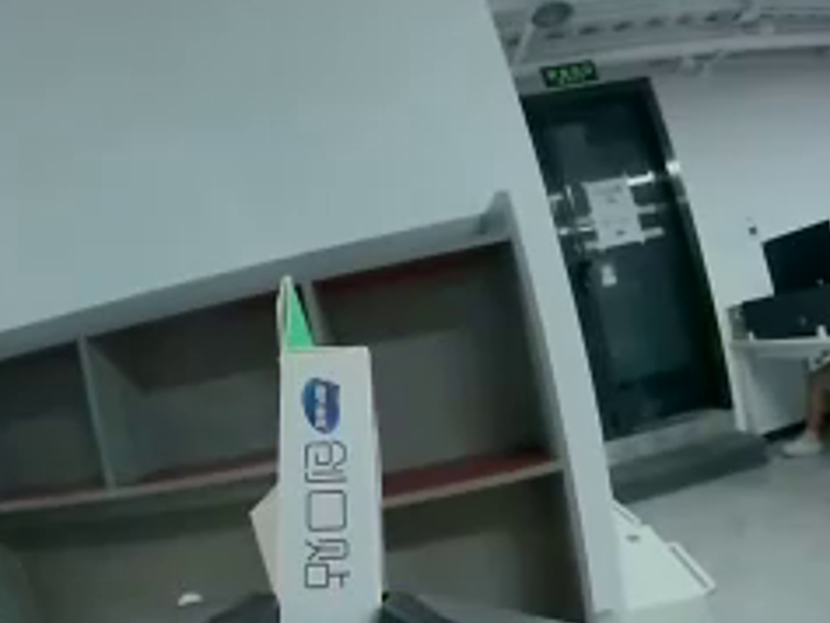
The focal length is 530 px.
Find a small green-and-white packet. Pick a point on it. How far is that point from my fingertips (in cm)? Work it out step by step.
Where the fingertips would meet: at (316, 574), depth ≈ 10.7 cm
Small green-and-white packet: at (327, 554), depth ≈ 10.5 cm
Forward = object depth − fingertip depth = 10.5 − 10.7 = -0.2 cm
Right of the fingertips ≈ 0.2 cm
Down from the fingertips ≈ -0.5 cm
Distance = √(forward² + right² + down²) = √((-0.2)² + 0.2² + (-0.5)²) = 0.6 cm
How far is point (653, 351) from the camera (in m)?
3.019
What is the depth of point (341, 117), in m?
0.748
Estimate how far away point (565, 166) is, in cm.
311.6
